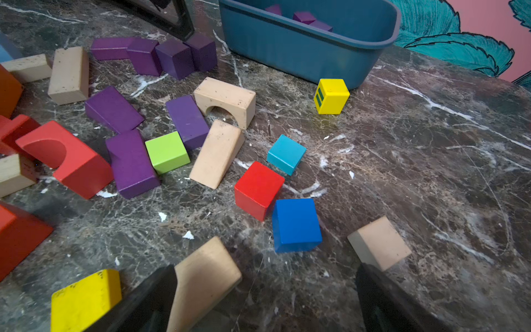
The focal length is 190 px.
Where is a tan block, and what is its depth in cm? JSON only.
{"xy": [379, 244], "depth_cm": 13.9}
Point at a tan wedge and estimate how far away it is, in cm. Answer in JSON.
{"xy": [201, 276], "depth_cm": 11.1}
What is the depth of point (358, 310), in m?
0.13
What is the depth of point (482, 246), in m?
0.17
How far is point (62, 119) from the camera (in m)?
0.20
